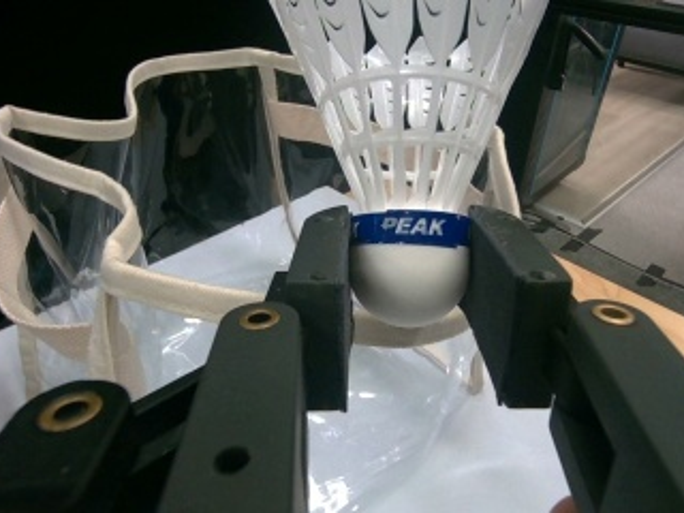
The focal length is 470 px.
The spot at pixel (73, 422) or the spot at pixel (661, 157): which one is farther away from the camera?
The farther one is the spot at pixel (661, 157).
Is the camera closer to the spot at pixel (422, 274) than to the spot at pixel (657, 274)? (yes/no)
yes
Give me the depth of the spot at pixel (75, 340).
It's 17.9 cm away.
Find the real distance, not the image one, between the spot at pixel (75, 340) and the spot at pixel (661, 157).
267.2 cm or so.
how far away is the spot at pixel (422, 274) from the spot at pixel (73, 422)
approx 6.3 cm
